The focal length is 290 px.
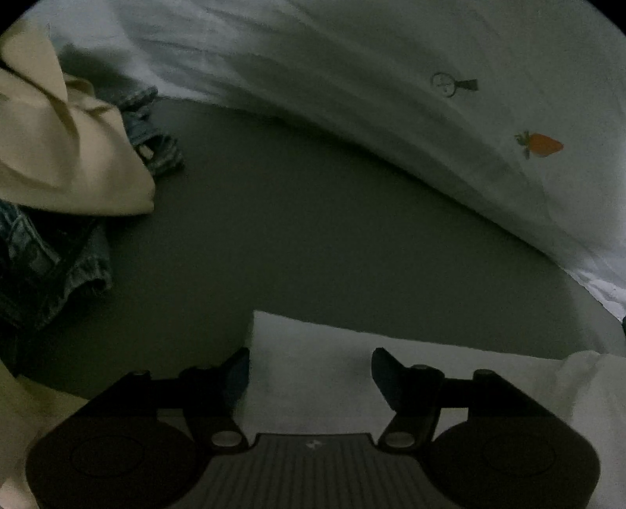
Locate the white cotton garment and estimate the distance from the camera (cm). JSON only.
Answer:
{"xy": [313, 376], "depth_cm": 13.9}

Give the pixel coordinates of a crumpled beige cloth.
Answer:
(66, 156)

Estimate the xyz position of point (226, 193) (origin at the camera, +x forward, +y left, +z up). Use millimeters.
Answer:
(214, 65, 47)

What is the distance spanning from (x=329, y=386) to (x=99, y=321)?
0.131 meters

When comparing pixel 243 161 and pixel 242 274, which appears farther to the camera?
pixel 243 161

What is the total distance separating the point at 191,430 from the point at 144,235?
0.148 m

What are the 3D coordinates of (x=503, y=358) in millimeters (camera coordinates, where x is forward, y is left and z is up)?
(181, -146, -76)

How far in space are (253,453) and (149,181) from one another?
0.192 meters

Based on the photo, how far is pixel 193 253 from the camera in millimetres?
174

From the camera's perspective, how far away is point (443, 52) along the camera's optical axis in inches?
9.13

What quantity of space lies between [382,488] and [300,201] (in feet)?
0.694

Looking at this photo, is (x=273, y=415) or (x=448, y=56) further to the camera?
(x=448, y=56)

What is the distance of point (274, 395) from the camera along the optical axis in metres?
0.129

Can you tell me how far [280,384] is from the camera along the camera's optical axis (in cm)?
13.3

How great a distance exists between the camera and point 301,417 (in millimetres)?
128

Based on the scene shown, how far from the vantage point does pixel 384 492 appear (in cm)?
4.0

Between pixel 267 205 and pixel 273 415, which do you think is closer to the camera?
pixel 273 415

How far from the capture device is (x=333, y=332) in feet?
0.501

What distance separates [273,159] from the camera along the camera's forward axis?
259mm
